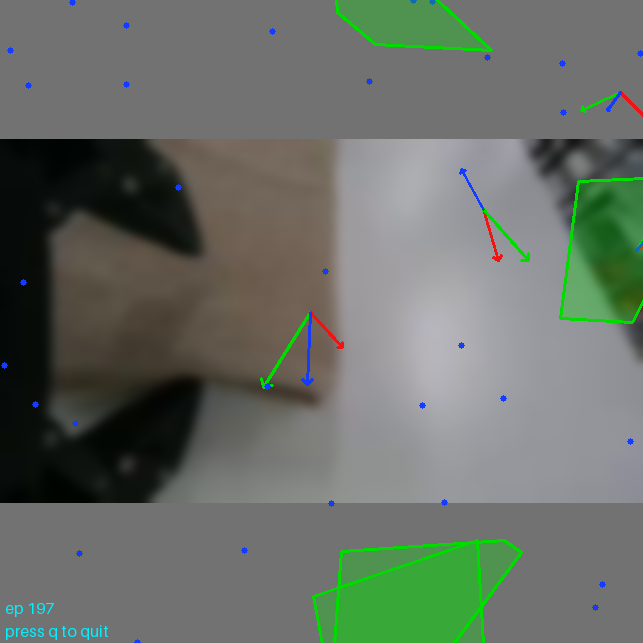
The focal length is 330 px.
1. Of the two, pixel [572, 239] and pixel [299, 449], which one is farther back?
pixel [572, 239]
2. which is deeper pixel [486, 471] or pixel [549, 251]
pixel [549, 251]
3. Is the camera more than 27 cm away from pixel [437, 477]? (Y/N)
N.
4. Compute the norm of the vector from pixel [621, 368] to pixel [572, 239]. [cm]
22.1
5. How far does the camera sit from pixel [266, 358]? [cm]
17.8
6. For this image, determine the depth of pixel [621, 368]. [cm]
34.2
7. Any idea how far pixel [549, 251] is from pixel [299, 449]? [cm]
42.4
